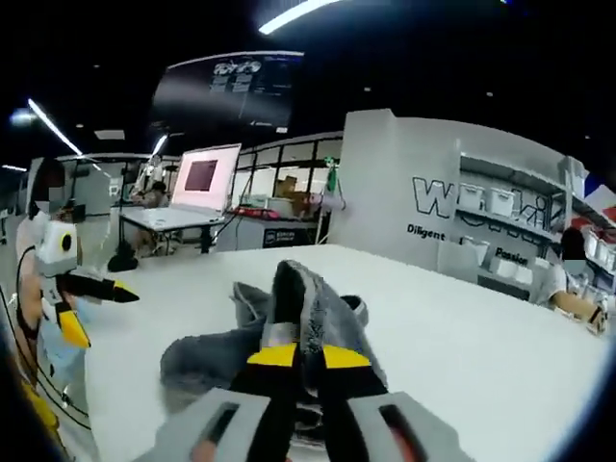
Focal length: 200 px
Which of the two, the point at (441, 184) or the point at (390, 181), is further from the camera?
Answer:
The point at (390, 181) lies farther out.
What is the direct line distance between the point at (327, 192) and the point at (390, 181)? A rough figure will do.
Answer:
Around 0.9 m, point to point.
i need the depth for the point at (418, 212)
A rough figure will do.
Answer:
Depth: 2.3 m.
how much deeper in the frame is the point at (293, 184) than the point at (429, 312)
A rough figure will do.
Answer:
2.4 m behind.
